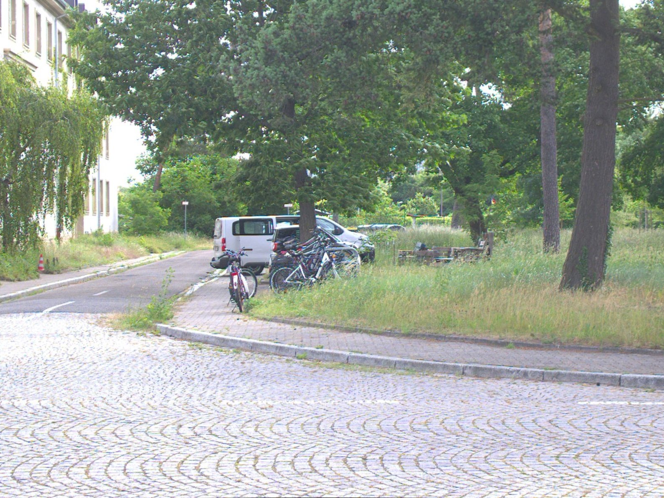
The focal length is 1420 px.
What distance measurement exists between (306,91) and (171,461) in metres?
10.8

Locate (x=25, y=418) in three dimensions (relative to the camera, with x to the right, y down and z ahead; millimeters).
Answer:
(-2367, 1297, 10949)

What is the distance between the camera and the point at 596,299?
2157cm

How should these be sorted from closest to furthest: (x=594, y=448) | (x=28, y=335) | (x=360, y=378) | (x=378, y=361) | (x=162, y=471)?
(x=162, y=471), (x=594, y=448), (x=360, y=378), (x=378, y=361), (x=28, y=335)

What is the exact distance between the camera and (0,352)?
1713cm

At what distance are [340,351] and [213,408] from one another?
5.20 m

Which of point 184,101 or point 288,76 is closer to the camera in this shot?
point 288,76

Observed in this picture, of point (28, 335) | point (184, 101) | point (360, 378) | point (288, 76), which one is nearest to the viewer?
point (360, 378)

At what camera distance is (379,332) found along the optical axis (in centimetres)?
1877

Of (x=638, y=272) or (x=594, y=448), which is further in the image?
(x=638, y=272)

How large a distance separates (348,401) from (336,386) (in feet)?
4.42

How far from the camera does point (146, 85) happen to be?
3716cm

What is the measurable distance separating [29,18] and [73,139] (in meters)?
16.1

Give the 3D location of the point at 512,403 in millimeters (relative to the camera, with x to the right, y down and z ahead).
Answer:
(1525, 1297, 12054)

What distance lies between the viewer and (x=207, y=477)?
27.5ft

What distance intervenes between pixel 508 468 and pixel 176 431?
280 centimetres

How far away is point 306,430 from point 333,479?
193cm

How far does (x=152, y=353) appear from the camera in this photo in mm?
17248

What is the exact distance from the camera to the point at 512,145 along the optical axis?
5864 centimetres

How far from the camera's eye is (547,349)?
16.6 m

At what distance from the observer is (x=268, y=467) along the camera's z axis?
8692 millimetres

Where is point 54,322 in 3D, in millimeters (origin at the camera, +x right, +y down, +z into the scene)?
(-4477, 1176, 22895)

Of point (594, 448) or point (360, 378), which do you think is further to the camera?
point (360, 378)
